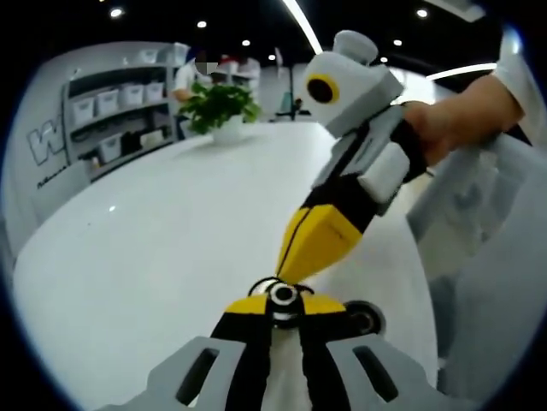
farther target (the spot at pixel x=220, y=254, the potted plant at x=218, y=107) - the potted plant at x=218, y=107
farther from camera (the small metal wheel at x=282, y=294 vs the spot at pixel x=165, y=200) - the spot at pixel x=165, y=200
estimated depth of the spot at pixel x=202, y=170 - 17 inches
